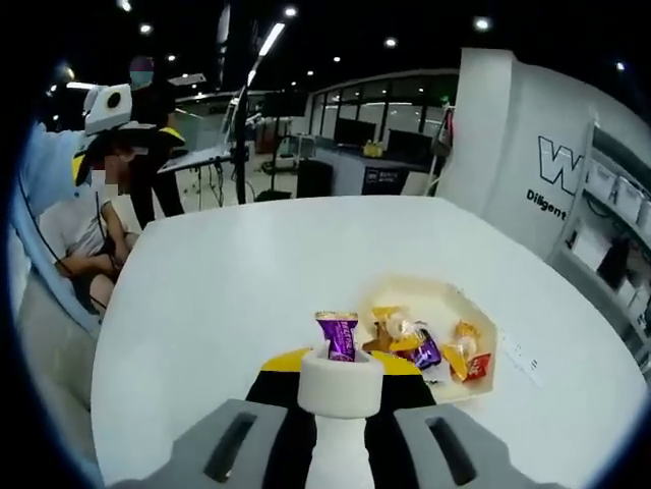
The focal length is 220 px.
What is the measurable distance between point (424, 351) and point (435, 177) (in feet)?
8.51

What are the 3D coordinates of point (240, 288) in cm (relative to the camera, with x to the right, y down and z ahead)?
(-14.4, 5.2, 29.6)

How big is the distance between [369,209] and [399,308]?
44.3 centimetres

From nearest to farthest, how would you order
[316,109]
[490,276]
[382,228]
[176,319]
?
[176,319] → [490,276] → [382,228] → [316,109]

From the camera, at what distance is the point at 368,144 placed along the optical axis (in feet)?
6.68

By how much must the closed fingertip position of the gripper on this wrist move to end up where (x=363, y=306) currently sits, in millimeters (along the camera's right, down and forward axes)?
(23, 12, 143)

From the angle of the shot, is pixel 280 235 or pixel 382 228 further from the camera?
pixel 382 228

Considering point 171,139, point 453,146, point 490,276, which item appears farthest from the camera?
point 453,146

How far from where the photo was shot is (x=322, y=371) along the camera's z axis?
5.2 cm

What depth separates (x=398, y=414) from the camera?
51 mm

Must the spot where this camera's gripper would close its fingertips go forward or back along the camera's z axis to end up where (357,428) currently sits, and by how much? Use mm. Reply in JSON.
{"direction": "forward", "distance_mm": 27}

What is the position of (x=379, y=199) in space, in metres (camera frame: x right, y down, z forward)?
(0.155, -0.199, 0.754)

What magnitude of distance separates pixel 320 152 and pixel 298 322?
280.0 centimetres

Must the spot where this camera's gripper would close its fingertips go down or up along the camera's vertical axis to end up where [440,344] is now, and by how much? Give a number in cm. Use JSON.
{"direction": "down", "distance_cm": 5.0}

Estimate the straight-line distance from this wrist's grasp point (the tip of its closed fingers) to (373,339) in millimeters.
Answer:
119

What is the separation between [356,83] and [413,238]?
5.22 m

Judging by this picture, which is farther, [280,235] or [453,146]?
[453,146]

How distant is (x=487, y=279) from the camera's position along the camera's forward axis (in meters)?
0.39

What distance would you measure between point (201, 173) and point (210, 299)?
163.54 inches

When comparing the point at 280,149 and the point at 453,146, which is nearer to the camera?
the point at 453,146

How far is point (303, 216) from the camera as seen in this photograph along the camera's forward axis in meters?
0.54

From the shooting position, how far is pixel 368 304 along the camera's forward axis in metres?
0.27

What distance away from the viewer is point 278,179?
143.01 inches

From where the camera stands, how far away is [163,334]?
0.20 meters

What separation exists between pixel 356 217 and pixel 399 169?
73.73 inches

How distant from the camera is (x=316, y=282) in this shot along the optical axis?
0.33 meters

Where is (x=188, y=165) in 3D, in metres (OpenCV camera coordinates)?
(-0.498, -0.296, 0.550)
